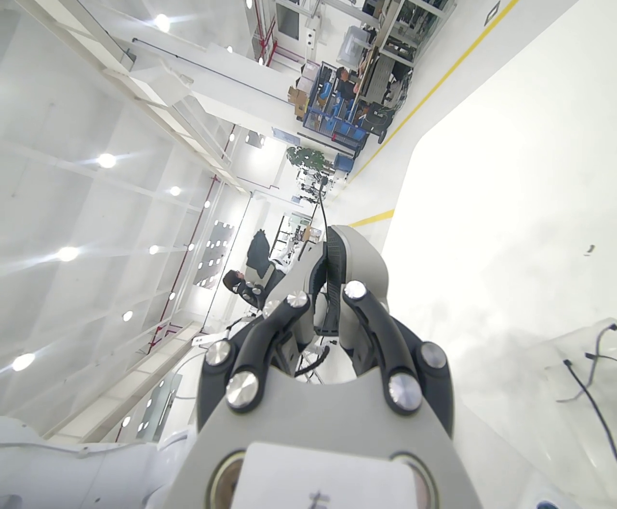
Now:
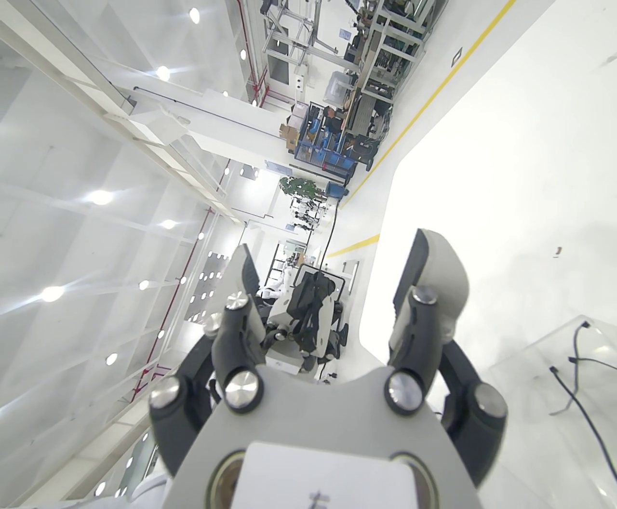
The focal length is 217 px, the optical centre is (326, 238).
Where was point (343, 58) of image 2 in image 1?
[361, 10]
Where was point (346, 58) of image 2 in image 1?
[364, 9]
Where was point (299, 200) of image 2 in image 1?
[305, 172]
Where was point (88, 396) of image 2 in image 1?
[108, 347]
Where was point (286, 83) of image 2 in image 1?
[296, 38]
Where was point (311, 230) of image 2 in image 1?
[317, 203]
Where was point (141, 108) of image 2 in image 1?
[141, 63]
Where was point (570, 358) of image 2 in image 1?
[587, 354]
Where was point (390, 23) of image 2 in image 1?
out of view
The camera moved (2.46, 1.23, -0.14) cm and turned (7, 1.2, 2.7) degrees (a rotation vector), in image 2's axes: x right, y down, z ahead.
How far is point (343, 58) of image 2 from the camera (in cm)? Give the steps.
In image 1: (361, 10)
Lens distortion: small
Without the rotation = (361, 10) rotated by (-7, -1.2, -2.7) degrees = (344, 59)
Disparity in x = 344 - 343 = 1 px, too small to triangulate
Depth by eye ≈ 362.7 cm
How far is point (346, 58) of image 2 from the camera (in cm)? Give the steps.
In image 1: (364, 9)
Lens distortion: small
Without the rotation = (364, 9) rotated by (-7, -1.2, -2.7) degrees = (346, 58)
Disparity in x = 346 - 346 = 0 px, too small to triangulate
Depth by eye ≈ 364.9 cm
